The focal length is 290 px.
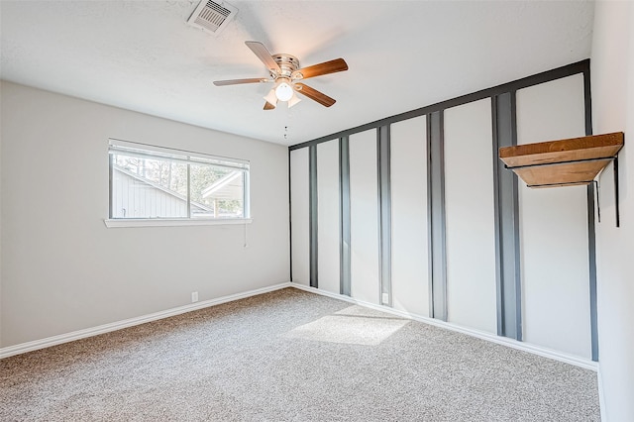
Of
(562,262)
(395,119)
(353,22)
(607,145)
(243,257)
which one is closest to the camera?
(607,145)

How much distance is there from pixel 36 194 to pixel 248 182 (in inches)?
94.4

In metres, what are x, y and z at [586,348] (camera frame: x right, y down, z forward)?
(2.16, 1.10, 2.34)

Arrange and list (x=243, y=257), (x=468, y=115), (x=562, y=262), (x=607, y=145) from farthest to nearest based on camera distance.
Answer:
(x=243, y=257) → (x=468, y=115) → (x=562, y=262) → (x=607, y=145)

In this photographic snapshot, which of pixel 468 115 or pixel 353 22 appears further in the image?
pixel 468 115

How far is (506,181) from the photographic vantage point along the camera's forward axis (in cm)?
274

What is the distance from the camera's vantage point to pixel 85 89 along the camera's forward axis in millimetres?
2848

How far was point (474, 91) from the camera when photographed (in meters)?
2.93

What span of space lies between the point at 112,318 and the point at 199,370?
1.57m

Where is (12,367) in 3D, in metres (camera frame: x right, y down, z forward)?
(-2.55, 1.31, 2.46)

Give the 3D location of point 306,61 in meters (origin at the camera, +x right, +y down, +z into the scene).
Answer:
(-0.08, -1.19, 2.34)

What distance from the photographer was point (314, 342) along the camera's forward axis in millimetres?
2865

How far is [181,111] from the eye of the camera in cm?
343

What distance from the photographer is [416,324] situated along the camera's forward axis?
3.29 m

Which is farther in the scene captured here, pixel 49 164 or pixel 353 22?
pixel 49 164

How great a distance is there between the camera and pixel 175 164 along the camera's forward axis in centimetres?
384

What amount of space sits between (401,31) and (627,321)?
1.94 meters

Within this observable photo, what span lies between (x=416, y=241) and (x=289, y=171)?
2.55 meters

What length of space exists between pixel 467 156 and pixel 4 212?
14.5 ft

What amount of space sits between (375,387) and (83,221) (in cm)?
323

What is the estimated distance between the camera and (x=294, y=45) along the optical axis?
2.11m

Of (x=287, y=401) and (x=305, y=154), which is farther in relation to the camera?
(x=305, y=154)

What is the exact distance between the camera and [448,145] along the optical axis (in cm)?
315
